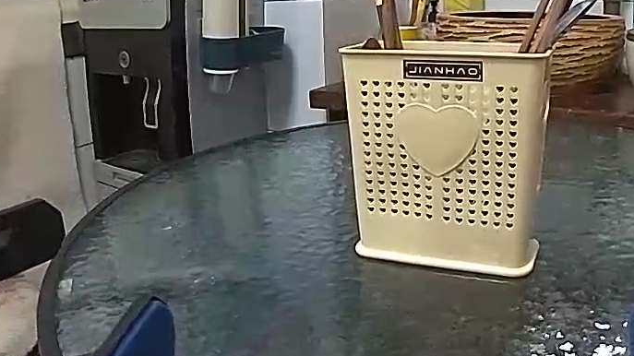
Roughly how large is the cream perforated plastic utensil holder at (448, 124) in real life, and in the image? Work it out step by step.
True size ≈ 13.3 cm
Opposite edges: (352, 152), (541, 161)
Apparent size = sqrt((541 - 352)^2 + (161 - 152)^2) = 189 px
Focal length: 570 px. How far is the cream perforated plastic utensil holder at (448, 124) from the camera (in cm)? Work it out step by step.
Depth = focal length * true size / apparent size = 570 * 13.3 / 189 = 40.1 cm
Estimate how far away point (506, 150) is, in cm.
36.7
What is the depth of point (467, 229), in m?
0.392
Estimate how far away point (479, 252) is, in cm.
39.4
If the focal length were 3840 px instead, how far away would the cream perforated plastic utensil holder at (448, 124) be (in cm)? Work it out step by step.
Depth = focal length * true size / apparent size = 3840 * 13.3 / 189 = 270.2 cm
